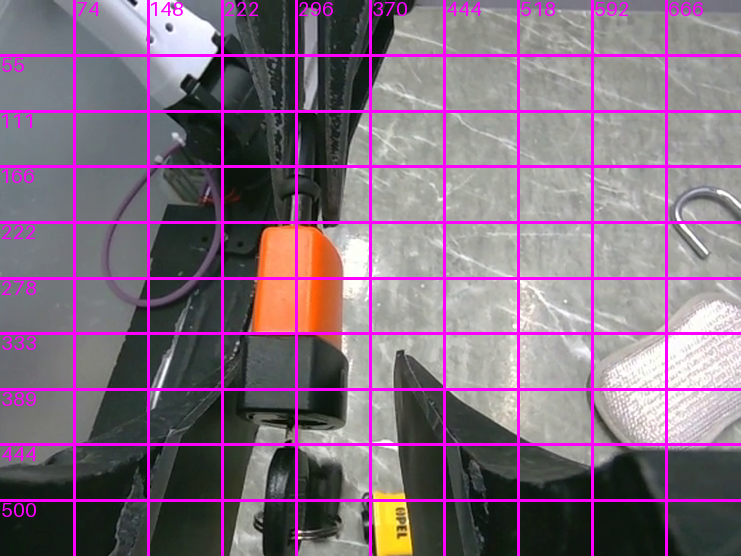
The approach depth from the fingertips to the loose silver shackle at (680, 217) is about 27.1 cm.
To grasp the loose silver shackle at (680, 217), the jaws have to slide right.
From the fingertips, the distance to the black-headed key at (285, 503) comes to 5.3 cm.
